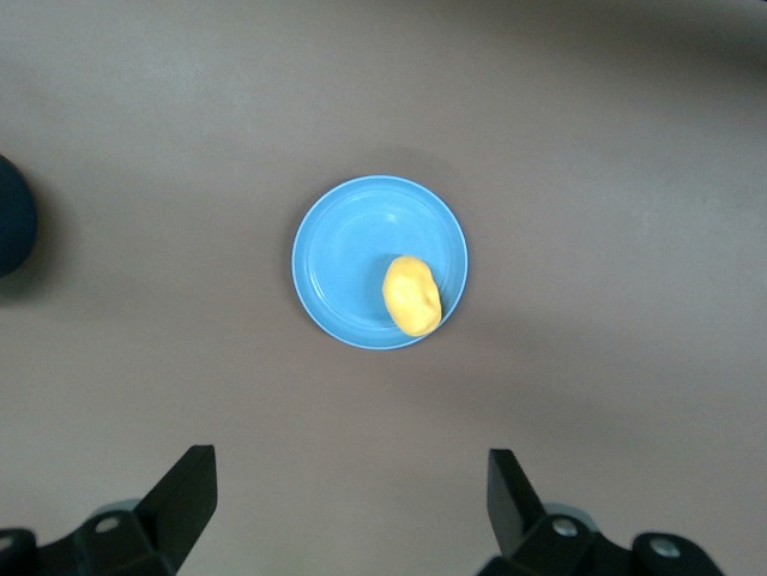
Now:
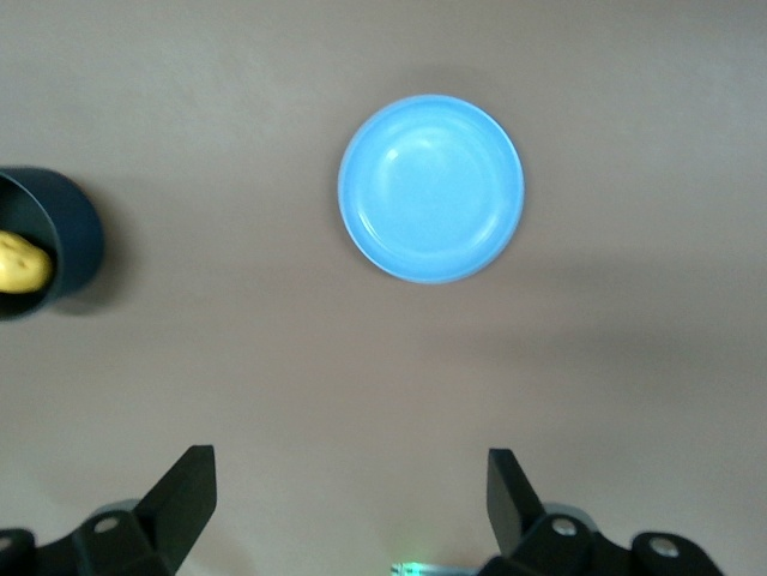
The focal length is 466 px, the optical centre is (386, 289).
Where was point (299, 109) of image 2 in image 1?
[271, 157]
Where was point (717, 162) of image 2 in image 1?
[634, 293]
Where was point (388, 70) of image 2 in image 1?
[365, 143]
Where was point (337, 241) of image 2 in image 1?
[281, 289]
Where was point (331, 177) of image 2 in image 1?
[289, 227]
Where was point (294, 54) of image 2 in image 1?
[278, 106]
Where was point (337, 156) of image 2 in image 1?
[299, 209]
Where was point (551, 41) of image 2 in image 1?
[516, 155]
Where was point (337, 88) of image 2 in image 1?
[313, 147]
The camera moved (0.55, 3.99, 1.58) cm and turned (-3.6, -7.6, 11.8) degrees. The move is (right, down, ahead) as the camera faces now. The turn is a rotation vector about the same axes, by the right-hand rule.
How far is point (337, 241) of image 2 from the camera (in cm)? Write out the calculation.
In image 1: (281, 289)
Lens distortion: small
Without the rotation = (281, 289) rotated by (3.6, 7.6, -11.8) degrees = (343, 275)
Disparity in y = 275 - 241 = 34 px
Pixels from centre = 275 - 289 = -14 px
Depth = (focal length * move down - pixels from centre * move ahead) / disparity = (466 * 3.99 - (-14) * 1.58) / 34 = (1859.34 - (-22.12)) / 34 = 1881.46 / 34 = 55.3 cm
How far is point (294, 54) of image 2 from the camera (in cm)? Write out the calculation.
In image 1: (278, 106)
Lens distortion: small
Without the rotation = (278, 106) rotated by (3.6, 7.6, -11.8) degrees = (302, 97)
Disparity in y = 97 - 54 = 43 px
Pixels from centre = 97 - 289 = -192 px
Depth = (focal length * move down - pixels from centre * move ahead) / disparity = (466 * 3.99 - (-192) * 1.58) / 43 = (1859.34 - (-303.36)) / 43 = 2162.7 / 43 = 50.3 cm
